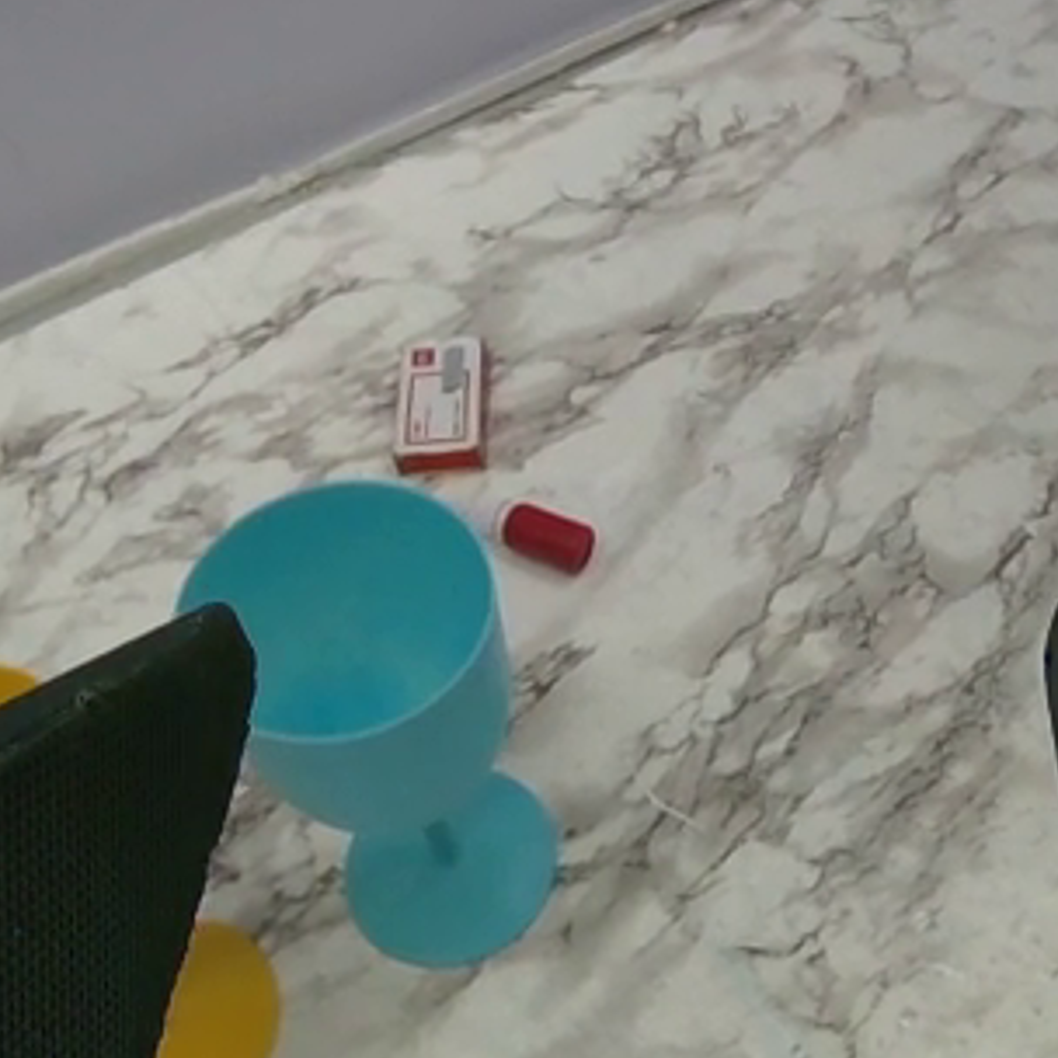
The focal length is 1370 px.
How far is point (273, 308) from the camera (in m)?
0.668
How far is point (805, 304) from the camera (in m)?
0.658
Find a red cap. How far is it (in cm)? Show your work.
Location: (544, 534)
Edges: (500, 519), (588, 552)
Size in pixels = √((588 - 500)² + (552 - 519)²) = 94 px
Physical size ≈ 3.9 cm
Distance = focal length × physical size / size in pixels = 1370 × 3.9 / 94 = 56.8 cm
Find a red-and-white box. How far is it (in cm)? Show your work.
Location: (443, 374)
Edges: (398, 405), (485, 405)
Size in pixels = 485 - 398 = 87 px
Physical size ≈ 3.9 cm
Distance = focal length × physical size / size in pixels = 1370 × 3.9 / 87 = 61.4 cm
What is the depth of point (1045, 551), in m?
0.559
